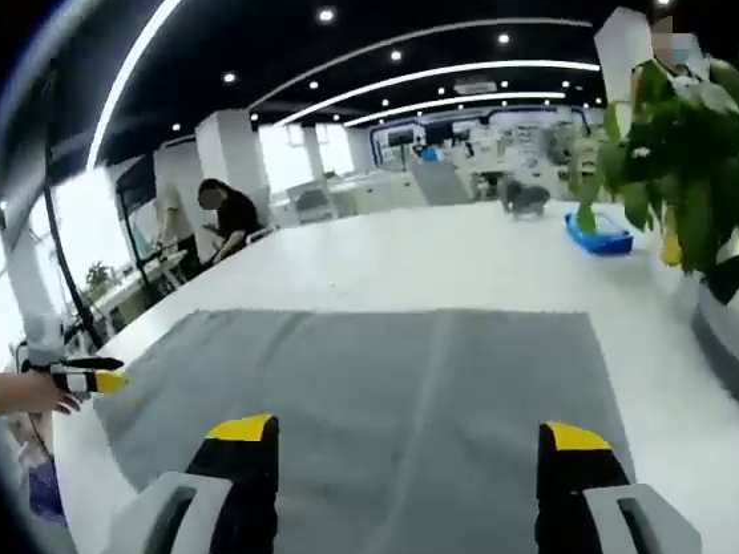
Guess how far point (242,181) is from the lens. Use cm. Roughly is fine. Close to 374 centimetres.
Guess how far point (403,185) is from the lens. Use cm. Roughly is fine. Close to 242 centimetres.
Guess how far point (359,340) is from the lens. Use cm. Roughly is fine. Close to 32 centimetres.
